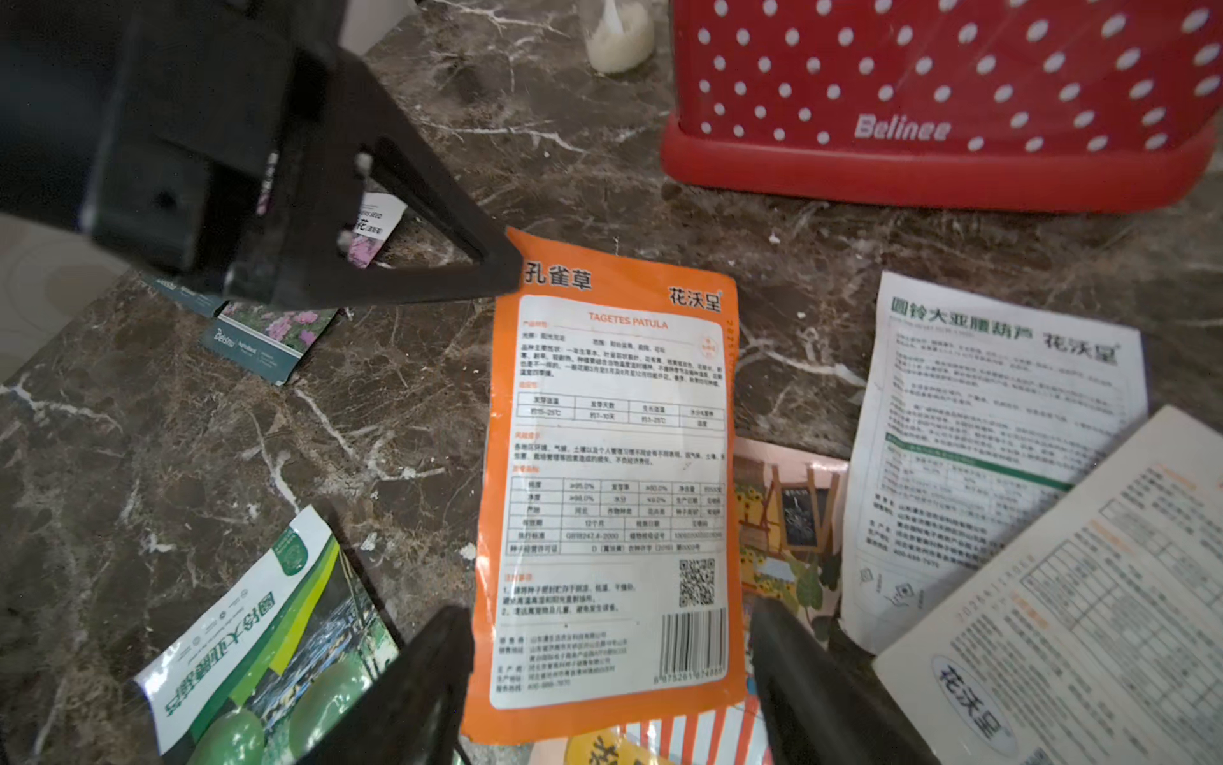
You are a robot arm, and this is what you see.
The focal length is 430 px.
Is the orange-bordered seed packet @ (x=616, y=463) wider than 4.6 cm across? Yes or no? Yes
If the orange-bordered seed packet @ (x=616, y=463) marks the destination, how far should the pink-orange shop-drawing packet @ (x=787, y=503) travel left/right, up/down and forward/back as the camera sees it? (Unit: centimeters) 8.0 cm to the left; 2.3 cm up; 3.4 cm back
